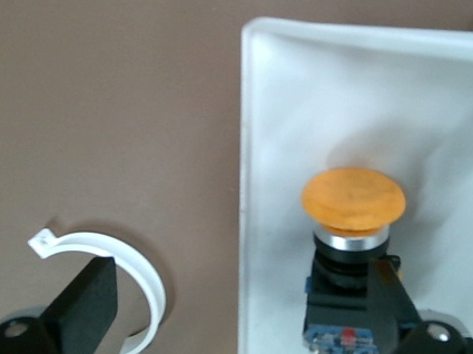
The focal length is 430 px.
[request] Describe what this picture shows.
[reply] A push button with an orange cap and a silver collar is over a white tray, with a curved white piece on the brown surface to the left and black gripper fingers at the bottom edge.
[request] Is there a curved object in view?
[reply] Yes, on the left
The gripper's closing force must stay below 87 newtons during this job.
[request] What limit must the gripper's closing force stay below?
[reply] 87 newtons
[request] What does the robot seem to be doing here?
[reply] Possibly handling a push button at a tray
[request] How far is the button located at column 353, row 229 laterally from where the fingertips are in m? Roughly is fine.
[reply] Right 0.04 m.
